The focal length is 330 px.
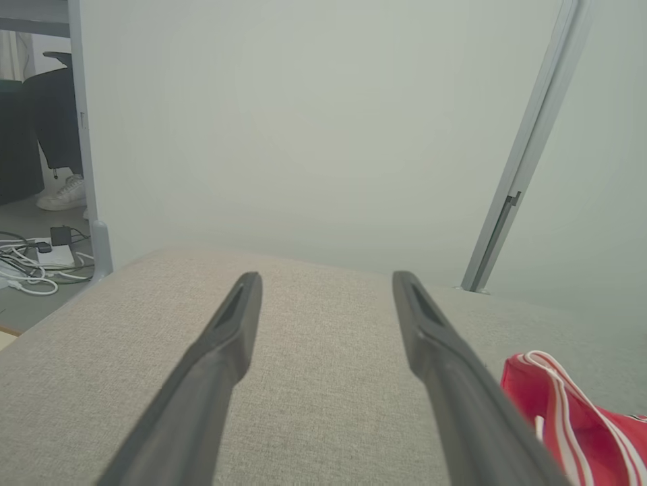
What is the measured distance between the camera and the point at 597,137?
0.670m

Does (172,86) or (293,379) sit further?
(172,86)

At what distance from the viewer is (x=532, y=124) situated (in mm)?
678

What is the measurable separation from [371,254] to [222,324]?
2.494ft

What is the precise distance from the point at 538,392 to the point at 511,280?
26.32 inches

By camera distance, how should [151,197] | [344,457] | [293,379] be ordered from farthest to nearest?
[151,197] → [293,379] → [344,457]

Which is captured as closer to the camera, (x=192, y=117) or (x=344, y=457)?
(x=344, y=457)

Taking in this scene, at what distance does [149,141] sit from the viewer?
2.572ft

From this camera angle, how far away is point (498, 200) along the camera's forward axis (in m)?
0.754

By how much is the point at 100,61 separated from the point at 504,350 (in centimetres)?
93.7

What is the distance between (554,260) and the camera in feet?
2.637

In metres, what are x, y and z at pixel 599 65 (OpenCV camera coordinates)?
(0.546, -0.351, 0.612)

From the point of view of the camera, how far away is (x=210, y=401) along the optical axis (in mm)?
70

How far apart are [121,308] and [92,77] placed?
628 mm

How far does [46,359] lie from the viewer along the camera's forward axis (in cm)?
30.9

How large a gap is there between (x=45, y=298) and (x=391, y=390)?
1.179 m

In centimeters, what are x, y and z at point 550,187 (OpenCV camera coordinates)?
(51.5, -12.6, 73.1)

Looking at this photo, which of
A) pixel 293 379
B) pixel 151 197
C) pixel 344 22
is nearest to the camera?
pixel 293 379

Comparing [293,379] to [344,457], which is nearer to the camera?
[344,457]

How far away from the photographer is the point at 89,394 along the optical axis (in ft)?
0.909

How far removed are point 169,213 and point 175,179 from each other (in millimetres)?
95

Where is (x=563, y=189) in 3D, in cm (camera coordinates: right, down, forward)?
(54.6, -12.1, 72.8)

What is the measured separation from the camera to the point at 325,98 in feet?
2.314
